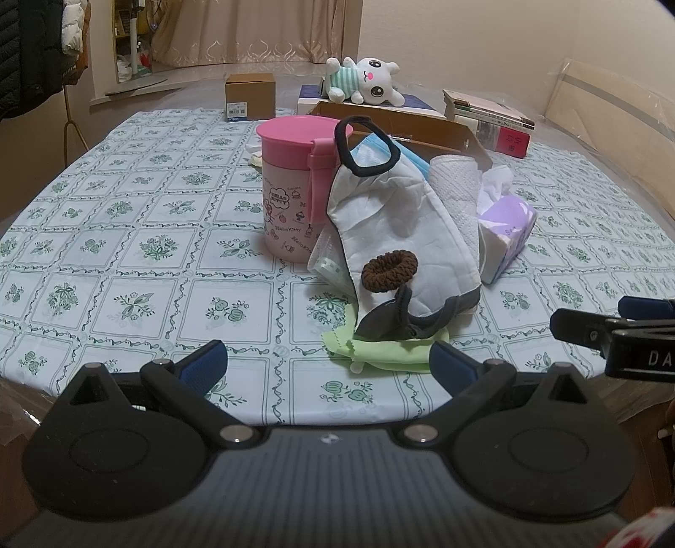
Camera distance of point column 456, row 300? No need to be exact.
23 centimetres
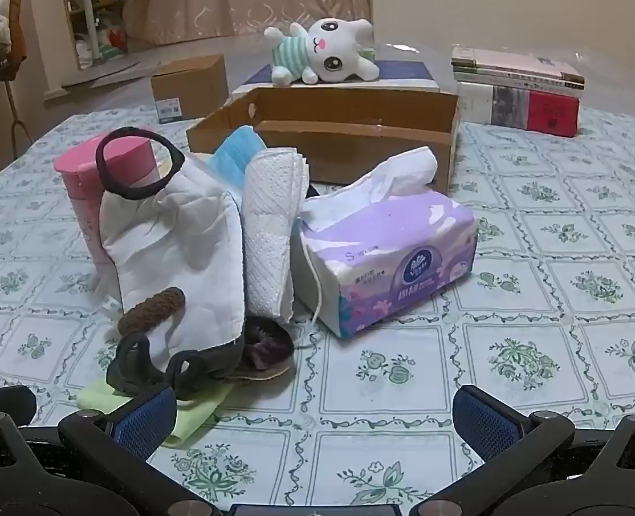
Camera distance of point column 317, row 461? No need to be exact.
23 centimetres
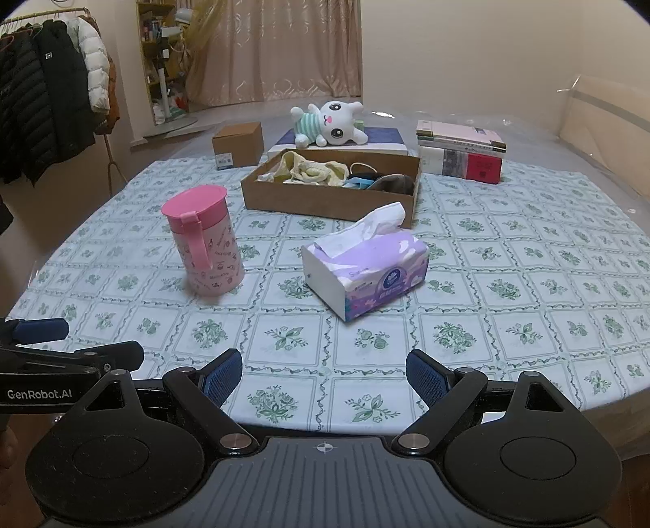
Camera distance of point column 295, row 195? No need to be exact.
54 centimetres
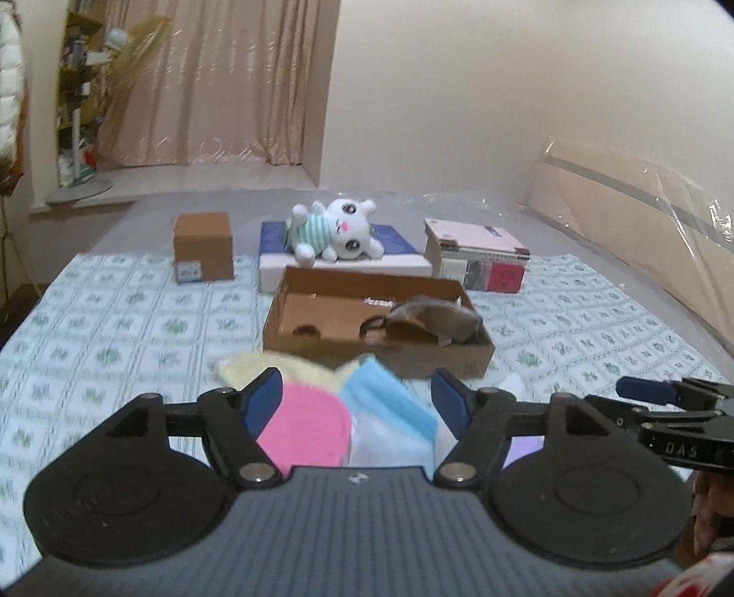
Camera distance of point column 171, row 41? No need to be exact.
145 centimetres
